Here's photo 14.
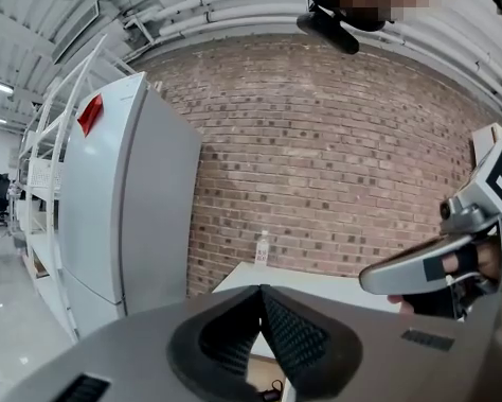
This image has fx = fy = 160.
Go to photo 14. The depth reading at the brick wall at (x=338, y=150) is 84 cm.
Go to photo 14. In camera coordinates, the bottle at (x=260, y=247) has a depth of 80 cm.
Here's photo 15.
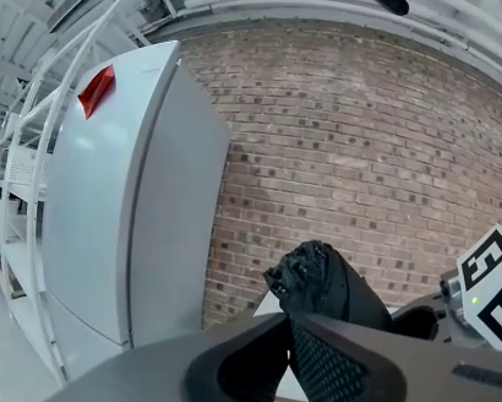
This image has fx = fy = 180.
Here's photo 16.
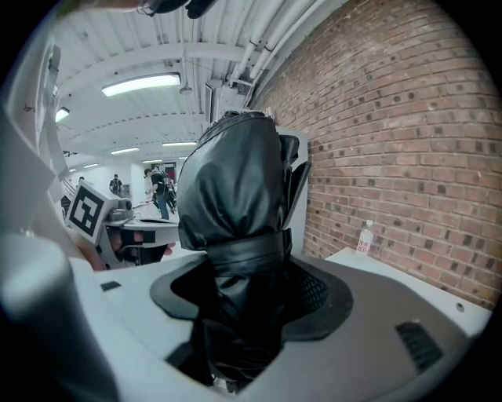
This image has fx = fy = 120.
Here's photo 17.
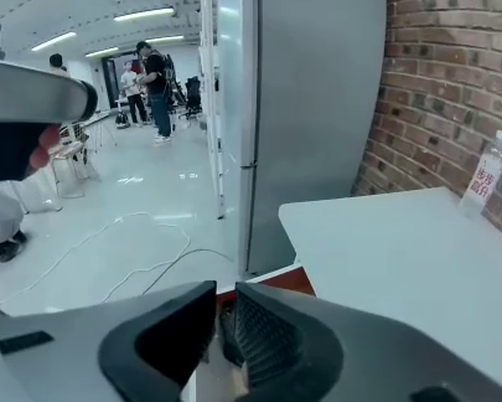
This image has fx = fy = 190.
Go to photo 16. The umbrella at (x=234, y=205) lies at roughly 8 cm from the camera.
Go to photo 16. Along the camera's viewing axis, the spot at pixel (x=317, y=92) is 65 cm out.
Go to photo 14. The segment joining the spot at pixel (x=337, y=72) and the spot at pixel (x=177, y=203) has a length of 133 cm.
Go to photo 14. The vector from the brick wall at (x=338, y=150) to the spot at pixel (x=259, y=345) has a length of 98 cm.
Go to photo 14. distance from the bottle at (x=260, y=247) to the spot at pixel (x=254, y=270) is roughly 14 cm
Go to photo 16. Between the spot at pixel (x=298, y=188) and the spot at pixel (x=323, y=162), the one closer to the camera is the spot at pixel (x=298, y=188).
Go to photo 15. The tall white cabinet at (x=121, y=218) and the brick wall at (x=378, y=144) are 108 cm apart.
